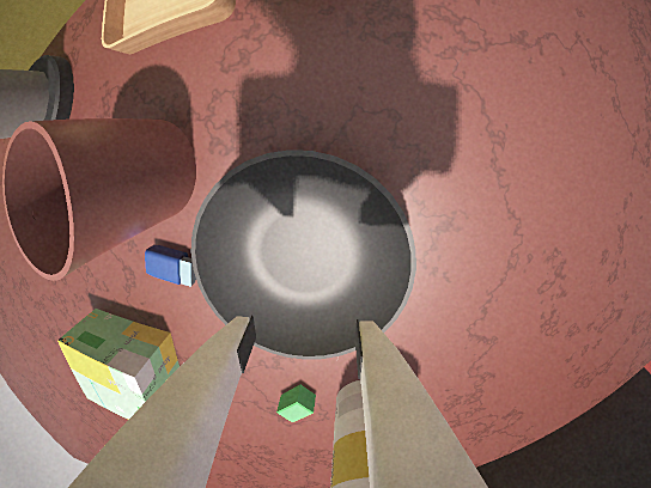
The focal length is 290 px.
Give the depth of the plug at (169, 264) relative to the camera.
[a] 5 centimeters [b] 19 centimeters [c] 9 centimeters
b
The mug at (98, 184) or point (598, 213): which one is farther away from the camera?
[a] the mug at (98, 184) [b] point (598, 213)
b
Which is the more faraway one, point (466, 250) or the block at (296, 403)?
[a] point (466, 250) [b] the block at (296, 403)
b
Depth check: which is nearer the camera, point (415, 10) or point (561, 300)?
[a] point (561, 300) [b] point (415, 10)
b
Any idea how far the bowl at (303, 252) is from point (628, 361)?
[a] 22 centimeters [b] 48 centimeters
b
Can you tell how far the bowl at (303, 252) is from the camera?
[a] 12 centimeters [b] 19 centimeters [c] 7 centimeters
b
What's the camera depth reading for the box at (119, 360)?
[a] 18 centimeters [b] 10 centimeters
a
